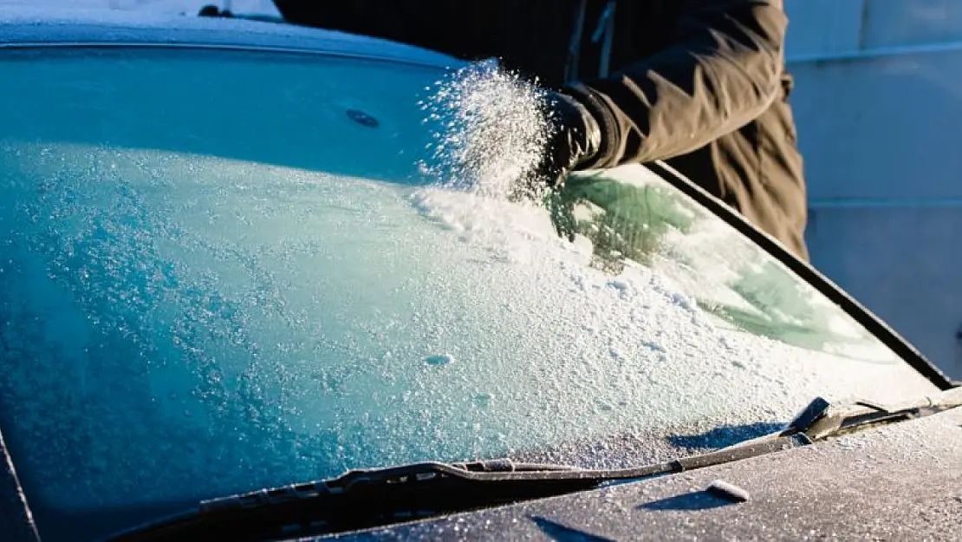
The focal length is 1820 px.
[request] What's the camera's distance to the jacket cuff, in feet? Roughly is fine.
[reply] Close to 8 feet.
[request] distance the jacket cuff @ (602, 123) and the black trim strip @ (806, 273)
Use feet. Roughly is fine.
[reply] That's roughly 1 foot.
